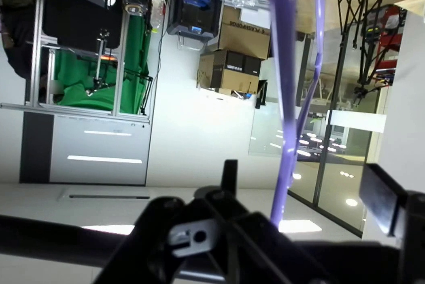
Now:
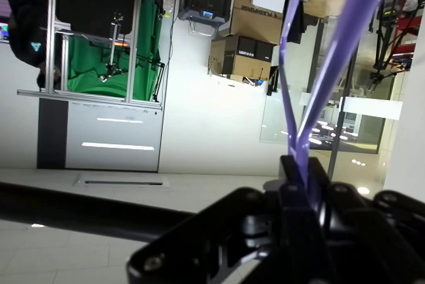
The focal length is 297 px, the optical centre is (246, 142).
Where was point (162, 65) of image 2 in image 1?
[150, 78]
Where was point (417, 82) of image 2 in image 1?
[400, 96]
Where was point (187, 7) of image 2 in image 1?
[175, 22]
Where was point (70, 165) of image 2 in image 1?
[55, 179]
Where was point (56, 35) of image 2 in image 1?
[43, 48]
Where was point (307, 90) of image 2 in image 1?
[296, 103]
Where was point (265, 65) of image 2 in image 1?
[253, 79]
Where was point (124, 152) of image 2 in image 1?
[111, 165]
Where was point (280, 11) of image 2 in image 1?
[267, 27]
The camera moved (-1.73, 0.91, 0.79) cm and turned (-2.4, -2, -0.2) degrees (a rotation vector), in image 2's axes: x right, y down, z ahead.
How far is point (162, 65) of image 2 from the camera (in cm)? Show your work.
Match in image 1: (150, 78)
Lens distortion: small
Without the rotation = (150, 78) rotated by (2.4, 2, 0.2) degrees = (161, 65)
Parallax in x = 161 - 162 = -1 px, too small to triangulate
Depth ~ 348.1 cm
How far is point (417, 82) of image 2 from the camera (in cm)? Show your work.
Match in image 1: (400, 96)
Lens distortion: small
Without the rotation = (400, 96) rotated by (2.4, 2, 0.2) degrees = (415, 83)
Parallax in x = 415 - 417 = -2 px, too small to triangulate
Depth ~ 198.3 cm
